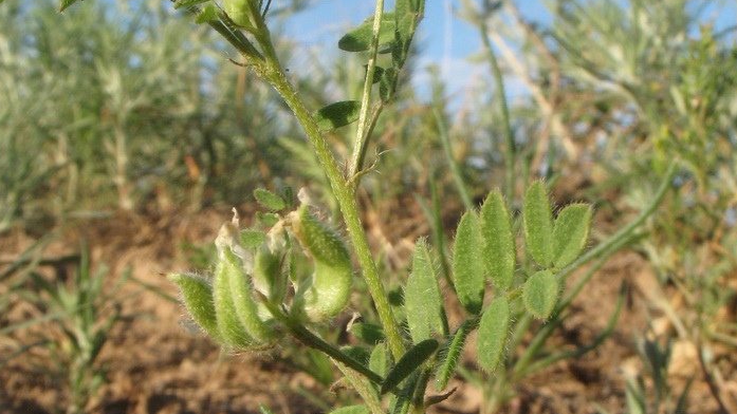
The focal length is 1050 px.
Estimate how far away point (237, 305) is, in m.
0.099
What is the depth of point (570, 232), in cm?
11.4
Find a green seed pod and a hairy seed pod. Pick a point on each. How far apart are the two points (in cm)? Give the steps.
Green seed pod: pixel (238, 306), depth ≈ 9.9 cm
Hairy seed pod: pixel (325, 266), depth ≈ 10.4 cm
Gap in the image plane ≈ 0.9 cm
Depth gap = 10.4 − 9.9 = 0.5 cm
Distance = √(gap in the image plane² + depth gap²) = √(0.9² + 0.5²) = 1.0 cm
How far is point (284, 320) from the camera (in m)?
0.101
